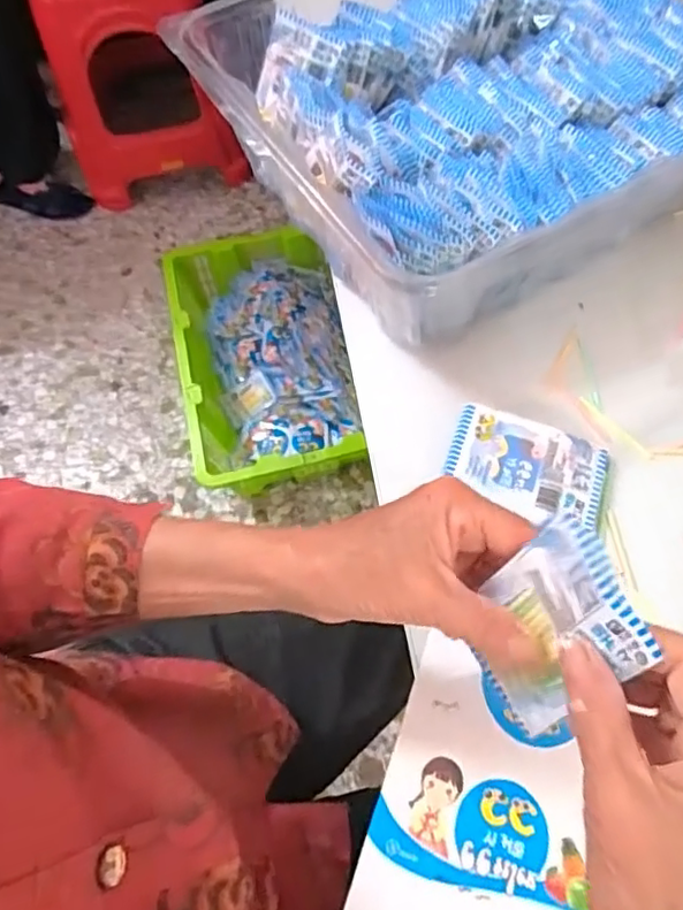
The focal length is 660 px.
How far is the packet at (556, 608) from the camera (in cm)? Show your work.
Edges: (540, 526), (628, 682)
Physical size ~ 7.8 cm
Apparent size = sqrt((628 - 540)**2 + (682 - 526)**2) = 179 px
Depth = focal length * physical size / apparent size = 660 * 7.8 / 179 = 28.8 cm
